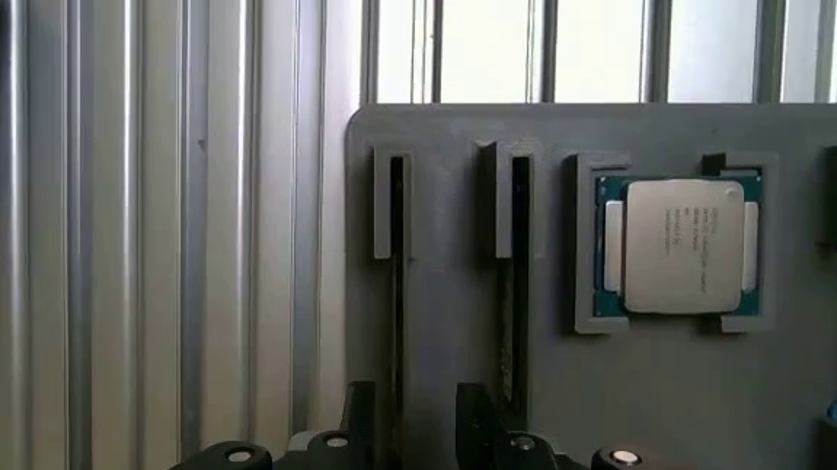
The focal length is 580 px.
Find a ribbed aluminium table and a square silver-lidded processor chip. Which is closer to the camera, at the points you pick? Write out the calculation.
Ribbed aluminium table: at (125, 245), depth ≈ 20.2 cm
Square silver-lidded processor chip: at (679, 245), depth ≈ 17.9 cm
Comparison: 17.9 < 20.2
Answer: square silver-lidded processor chip
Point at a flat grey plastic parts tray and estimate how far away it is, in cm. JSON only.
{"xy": [447, 303], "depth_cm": 19.5}
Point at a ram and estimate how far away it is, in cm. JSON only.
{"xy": [395, 319], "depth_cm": 18.9}
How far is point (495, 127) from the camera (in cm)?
19.3
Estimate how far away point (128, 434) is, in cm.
20.4
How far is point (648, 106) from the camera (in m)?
0.19
